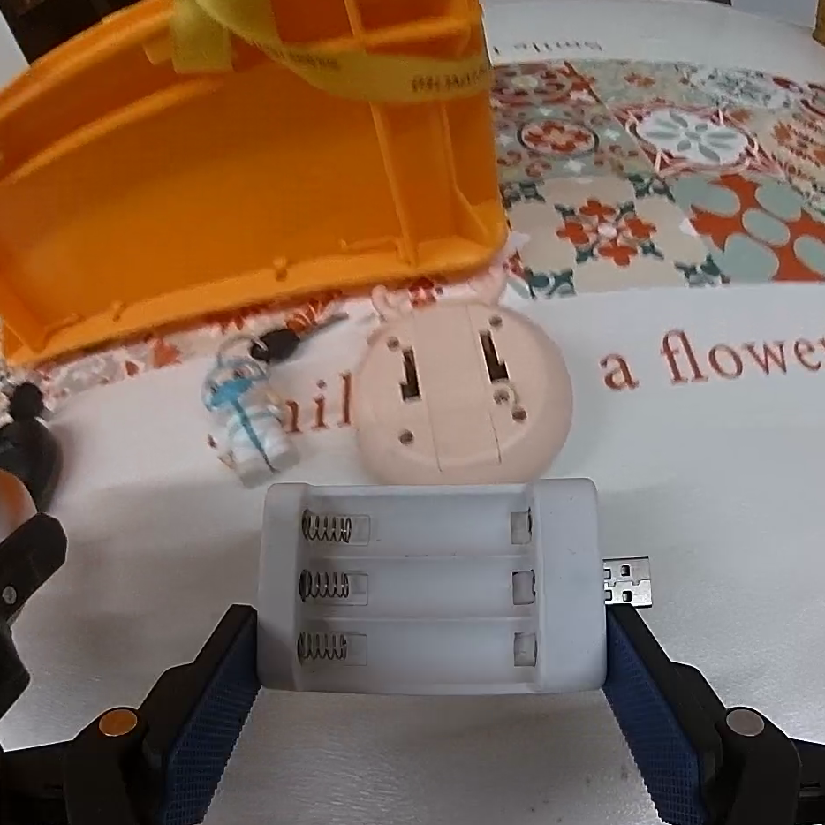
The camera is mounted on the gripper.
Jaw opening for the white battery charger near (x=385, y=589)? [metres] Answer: about 0.046 m
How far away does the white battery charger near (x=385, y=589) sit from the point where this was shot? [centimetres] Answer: about 11.6 cm
